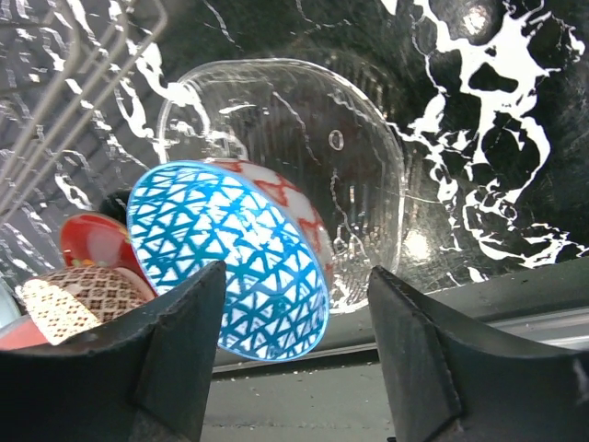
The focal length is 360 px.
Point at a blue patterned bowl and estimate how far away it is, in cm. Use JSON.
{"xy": [195, 214], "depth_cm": 20.9}
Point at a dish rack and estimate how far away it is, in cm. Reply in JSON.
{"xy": [70, 52], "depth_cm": 23.7}
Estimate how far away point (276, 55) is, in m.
0.18
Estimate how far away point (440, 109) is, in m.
0.15
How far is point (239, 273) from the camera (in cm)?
22.6
